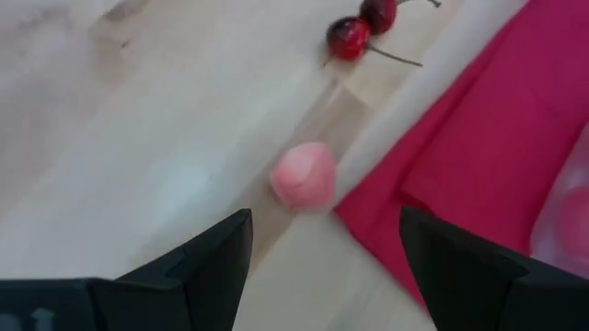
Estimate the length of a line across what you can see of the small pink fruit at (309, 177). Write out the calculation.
True size ≈ 2.8 cm
Edges: (270, 177), (335, 177)
Size in the image = 335 - 270 = 65 px
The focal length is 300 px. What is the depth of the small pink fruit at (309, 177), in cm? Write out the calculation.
Distance from the camera = focal length × true size / size in the image = 300 × 2.8 / 65 = 12.9 cm
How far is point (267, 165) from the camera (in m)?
0.143
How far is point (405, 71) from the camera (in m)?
0.170
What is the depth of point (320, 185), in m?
0.125
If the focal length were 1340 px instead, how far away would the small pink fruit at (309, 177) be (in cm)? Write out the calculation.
Distance from the camera = focal length × true size / size in the image = 1340 × 2.8 / 65 = 57.7 cm
